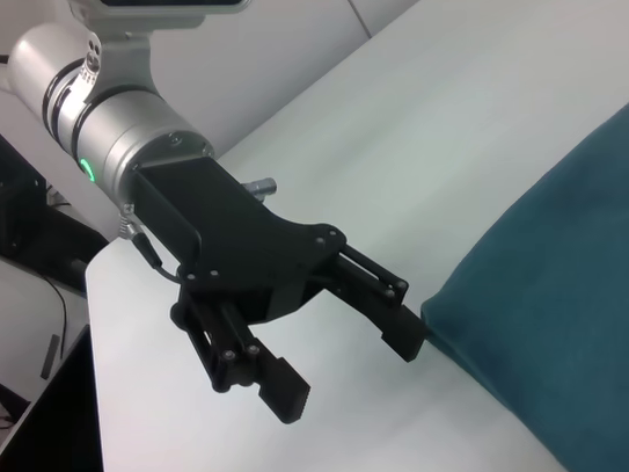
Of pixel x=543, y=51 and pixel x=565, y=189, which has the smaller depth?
Pixel x=565, y=189

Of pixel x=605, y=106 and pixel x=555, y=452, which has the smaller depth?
Pixel x=555, y=452

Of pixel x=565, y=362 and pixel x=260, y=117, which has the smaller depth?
Pixel x=565, y=362

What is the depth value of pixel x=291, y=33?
78.9 cm

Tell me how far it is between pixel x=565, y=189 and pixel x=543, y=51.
17.8 cm

